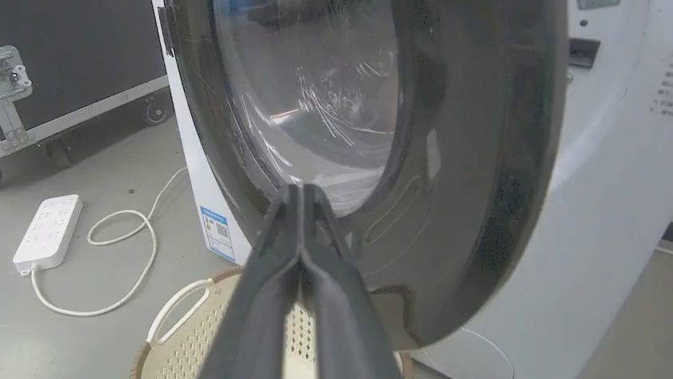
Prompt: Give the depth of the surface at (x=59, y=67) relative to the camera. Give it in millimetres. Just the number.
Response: 946

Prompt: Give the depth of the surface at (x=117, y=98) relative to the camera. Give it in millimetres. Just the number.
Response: 1132

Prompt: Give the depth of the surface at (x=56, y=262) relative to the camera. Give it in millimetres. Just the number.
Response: 773

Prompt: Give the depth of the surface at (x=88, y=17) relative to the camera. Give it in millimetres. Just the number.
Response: 973

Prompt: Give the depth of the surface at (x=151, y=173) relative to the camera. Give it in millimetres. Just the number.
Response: 1079

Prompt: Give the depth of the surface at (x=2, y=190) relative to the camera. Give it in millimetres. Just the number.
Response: 1004

